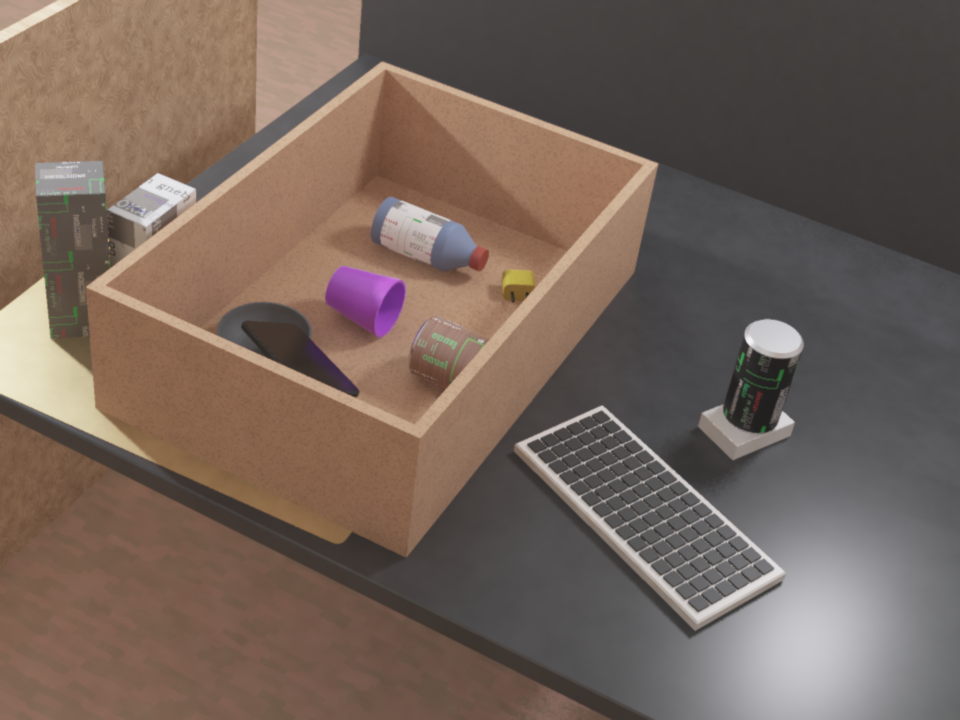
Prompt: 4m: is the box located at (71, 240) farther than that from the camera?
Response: no

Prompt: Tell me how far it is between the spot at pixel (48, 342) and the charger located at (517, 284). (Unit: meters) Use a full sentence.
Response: The distance of the spot at pixel (48, 342) from the charger located at (517, 284) is about 0.57m.

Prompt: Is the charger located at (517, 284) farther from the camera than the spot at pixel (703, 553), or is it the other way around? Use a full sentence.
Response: Of the two, the charger located at (517, 284) and the spot at pixel (703, 553), the farther is the charger located at (517, 284).

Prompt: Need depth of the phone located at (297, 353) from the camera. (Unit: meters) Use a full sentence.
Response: From where the picture was taken, the phone located at (297, 353) is about 1.66m away.

